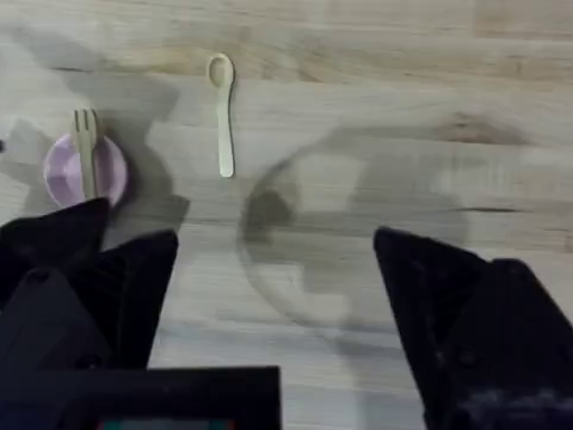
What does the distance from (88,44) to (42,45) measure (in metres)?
0.045

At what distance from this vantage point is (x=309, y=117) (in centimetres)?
39.4

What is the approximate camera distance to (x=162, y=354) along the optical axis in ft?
1.378

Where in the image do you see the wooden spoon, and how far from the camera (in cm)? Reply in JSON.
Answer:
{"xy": [222, 114], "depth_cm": 39.3}

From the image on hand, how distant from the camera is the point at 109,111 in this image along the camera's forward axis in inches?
15.75

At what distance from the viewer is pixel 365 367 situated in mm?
414

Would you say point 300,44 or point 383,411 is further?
point 383,411

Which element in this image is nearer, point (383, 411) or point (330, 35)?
point (330, 35)

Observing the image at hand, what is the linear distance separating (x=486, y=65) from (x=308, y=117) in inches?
6.31

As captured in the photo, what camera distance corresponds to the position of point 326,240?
1.325 feet

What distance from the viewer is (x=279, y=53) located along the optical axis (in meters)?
0.390

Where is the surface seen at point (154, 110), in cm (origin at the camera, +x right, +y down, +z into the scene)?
(-12.2, -9.7, 39.8)

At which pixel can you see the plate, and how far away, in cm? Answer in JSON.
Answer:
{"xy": [62, 174], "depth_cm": 40.2}

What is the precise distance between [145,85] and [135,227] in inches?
5.23

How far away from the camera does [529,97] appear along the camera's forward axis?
386 mm

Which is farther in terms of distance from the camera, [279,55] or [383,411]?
[383,411]

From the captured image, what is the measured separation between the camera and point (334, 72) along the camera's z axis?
390mm

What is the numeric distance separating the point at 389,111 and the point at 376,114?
0.46 inches

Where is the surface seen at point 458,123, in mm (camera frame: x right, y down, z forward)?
(152, -81, 390)
